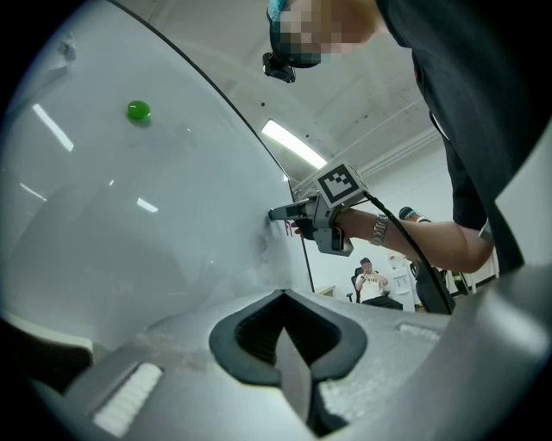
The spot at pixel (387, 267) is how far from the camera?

Roughly 209.1 cm

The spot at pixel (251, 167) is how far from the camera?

Roughly 31.1 cm

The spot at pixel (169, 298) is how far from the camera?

Roughly 7.3 cm

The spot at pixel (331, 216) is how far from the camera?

Roughly 20.7 cm

